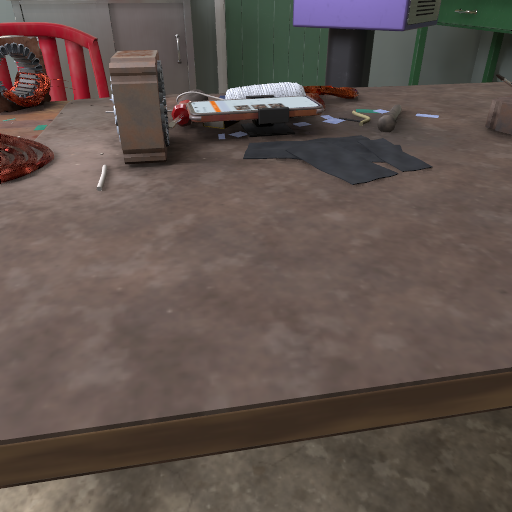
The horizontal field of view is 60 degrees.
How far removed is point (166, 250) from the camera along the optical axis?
1.044 feet

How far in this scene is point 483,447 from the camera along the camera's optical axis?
3.257 feet

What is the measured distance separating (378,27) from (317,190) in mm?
701

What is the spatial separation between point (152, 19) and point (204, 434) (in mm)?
2408

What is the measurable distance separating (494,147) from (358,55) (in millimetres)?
643

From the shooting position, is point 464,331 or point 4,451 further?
point 464,331

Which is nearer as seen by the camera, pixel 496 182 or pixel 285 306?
pixel 285 306

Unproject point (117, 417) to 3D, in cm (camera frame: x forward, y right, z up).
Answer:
(19.3, -6.1, -7.1)

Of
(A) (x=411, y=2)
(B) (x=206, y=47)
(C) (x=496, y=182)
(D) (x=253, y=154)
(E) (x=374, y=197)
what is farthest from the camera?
(B) (x=206, y=47)

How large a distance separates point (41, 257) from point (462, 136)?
0.511m

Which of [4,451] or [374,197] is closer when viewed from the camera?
[4,451]

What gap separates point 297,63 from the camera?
2.796 meters

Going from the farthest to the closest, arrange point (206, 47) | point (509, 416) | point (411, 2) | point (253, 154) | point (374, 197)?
point (206, 47) → point (509, 416) → point (411, 2) → point (253, 154) → point (374, 197)

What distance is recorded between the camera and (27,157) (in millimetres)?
500

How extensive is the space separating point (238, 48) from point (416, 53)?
1.063 meters

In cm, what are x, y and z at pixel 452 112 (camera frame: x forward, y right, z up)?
(67.6, 30.2, 22.0)

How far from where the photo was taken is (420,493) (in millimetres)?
902

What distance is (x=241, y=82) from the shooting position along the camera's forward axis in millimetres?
2796

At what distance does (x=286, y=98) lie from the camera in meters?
0.597

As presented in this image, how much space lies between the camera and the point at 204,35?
2.623 meters

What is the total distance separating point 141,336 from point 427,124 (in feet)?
1.752

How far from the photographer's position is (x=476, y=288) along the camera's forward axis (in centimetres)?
27.6

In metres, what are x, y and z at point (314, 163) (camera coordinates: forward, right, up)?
(0.470, 0.062, 0.099)
